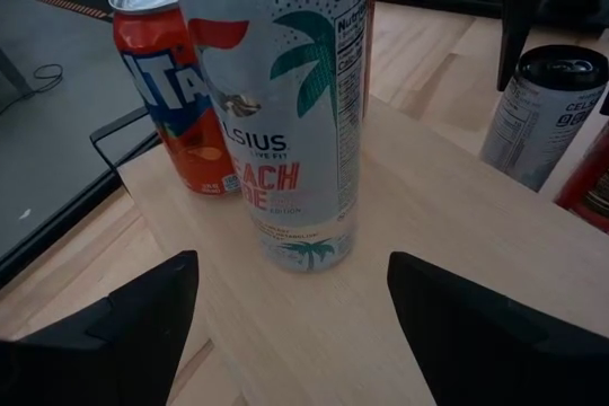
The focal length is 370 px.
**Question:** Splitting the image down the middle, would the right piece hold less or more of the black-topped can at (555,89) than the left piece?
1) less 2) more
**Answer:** 2

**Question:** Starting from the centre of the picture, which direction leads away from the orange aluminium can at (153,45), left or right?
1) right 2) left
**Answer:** 1

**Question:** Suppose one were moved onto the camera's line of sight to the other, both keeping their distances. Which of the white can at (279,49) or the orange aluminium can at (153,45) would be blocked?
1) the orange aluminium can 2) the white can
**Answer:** 1

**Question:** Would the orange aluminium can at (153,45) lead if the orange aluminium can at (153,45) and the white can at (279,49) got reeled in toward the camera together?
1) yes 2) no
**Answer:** 2

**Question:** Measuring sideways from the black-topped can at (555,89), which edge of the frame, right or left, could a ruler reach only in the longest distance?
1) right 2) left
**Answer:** 2

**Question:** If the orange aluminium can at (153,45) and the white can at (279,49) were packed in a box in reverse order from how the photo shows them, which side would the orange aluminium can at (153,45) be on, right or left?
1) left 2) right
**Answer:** 2

